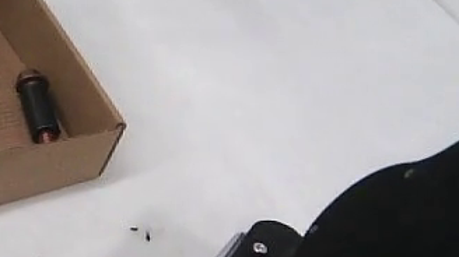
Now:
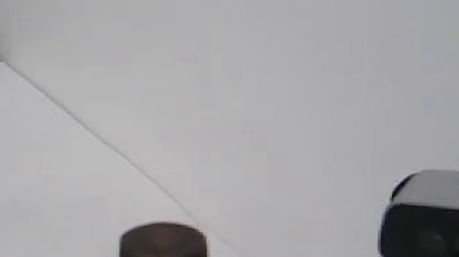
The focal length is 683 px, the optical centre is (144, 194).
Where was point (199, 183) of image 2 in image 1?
out of view
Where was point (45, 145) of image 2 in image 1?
[394, 17]
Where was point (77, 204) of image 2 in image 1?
[428, 83]
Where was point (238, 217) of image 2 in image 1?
out of view
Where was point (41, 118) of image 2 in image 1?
out of view
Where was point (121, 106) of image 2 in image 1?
out of view
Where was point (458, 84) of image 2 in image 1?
out of view
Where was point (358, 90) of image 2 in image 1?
out of view
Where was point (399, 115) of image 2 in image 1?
out of view
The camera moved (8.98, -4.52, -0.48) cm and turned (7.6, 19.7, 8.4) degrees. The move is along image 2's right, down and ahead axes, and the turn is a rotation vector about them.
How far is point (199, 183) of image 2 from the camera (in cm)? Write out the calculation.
Match in image 1: out of view, so can't triangulate
Depth by eye: about 77.2 cm
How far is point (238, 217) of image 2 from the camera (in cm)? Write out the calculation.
Match in image 1: out of view, so can't triangulate
Depth by eye: about 75.7 cm
